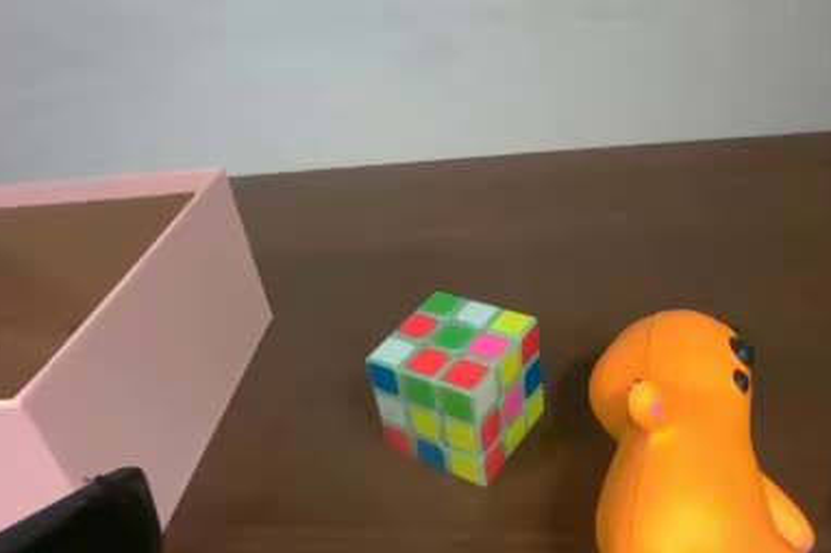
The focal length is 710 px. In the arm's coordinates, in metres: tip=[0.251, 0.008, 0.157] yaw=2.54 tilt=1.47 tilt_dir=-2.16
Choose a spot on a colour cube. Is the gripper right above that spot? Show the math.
Colour cube: pixel (453, 366)
Going straight down, the gripper lands: below the picture
Offset right in the picture ≈ -0.032 m
Offset up in the picture ≈ 0.167 m
Picture right, in the arm's axes = (cos(yaw), sin(yaw)) = (cos(2.54), sin(2.54)) = (-0.824, 0.566)
Picture up, in the arm's axes = (-sin(yaw), cos(yaw)) = (-0.566, -0.824)
Move = offset right × picture right + offset up × picture up = -0.032 × (-0.824, 0.566) + 0.167 × (-0.566, -0.824) = (-0.068, -0.156) m
Target = tip + move = (0.251, 0.008) + (-0.068, -0.156) = (0.183, -0.148) m
Length of the move = √((-0.068)² + (-0.156)²) = 0.170 m
Lined up (within 0.02 m)? 0.170 ≥ 0.02, so no
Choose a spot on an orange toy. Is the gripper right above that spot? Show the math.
Orange toy: pixel (705, 536)
Going straight down, the gripper lands: below the picture
Offset right in the picture ≈ 0.053 m
Offset up in the picture ≈ 0.080 m
Picture right, in the arm's axes = (cos(yaw), sin(yaw)) = (cos(2.54), sin(2.54)) = (-0.824, 0.566)
Picture up, in the arm's axes = (-sin(yaw), cos(yaw)) = (-0.566, -0.824)
Move = offset right × picture right + offset up × picture up = 0.053 × (-0.824, 0.566) + 0.080 × (-0.566, -0.824) = (-0.089, -0.036) m
Target = tip + move = (0.251, 0.008) + (-0.089, -0.036) = (0.162, -0.028) m
Length of the move = √((-0.089)² + (-0.036)²) = 0.096 m
Lined up (within 0.02 m)? 0.096 ≥ 0.02, so no
